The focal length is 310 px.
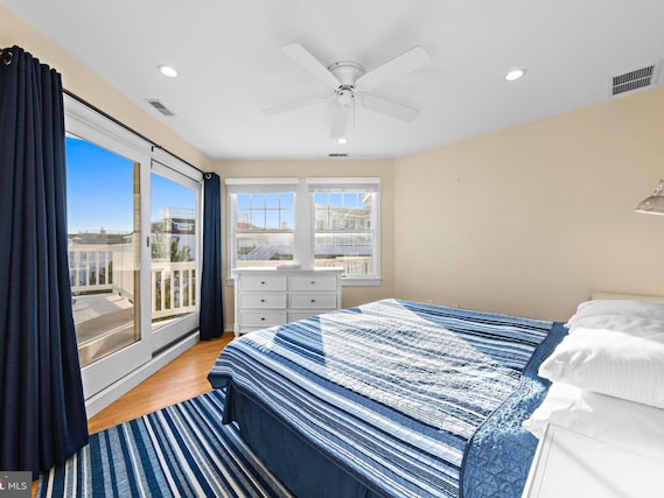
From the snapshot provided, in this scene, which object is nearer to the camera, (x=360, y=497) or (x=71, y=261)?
(x=360, y=497)

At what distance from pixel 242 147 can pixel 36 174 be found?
2360 mm

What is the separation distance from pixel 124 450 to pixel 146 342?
4.08 ft

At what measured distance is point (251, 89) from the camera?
2.40 meters

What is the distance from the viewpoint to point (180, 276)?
12.0ft

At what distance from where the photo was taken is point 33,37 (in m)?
1.75

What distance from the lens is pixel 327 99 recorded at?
7.41ft

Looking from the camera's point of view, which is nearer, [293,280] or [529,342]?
[529,342]

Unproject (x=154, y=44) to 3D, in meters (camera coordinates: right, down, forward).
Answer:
(-1.10, -1.26, 1.88)

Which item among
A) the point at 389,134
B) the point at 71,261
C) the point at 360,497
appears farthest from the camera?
the point at 389,134

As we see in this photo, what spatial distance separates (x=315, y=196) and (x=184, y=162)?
5.60ft

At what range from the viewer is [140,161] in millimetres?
2760

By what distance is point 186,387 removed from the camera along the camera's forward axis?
8.57 feet

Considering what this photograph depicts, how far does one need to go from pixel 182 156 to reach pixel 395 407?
346 cm

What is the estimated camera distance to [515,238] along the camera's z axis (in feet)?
11.1

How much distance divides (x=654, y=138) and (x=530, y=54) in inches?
58.9

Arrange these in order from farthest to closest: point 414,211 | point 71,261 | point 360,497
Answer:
1. point 414,211
2. point 71,261
3. point 360,497

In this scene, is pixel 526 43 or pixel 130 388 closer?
pixel 526 43

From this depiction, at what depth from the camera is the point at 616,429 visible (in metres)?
0.73

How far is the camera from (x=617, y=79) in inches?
94.1

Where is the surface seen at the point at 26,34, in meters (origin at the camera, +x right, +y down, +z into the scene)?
(-1.74, -1.22, 1.71)

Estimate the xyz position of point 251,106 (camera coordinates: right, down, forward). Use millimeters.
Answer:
(-710, -1251, 2696)

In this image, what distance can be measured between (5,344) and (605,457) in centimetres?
233
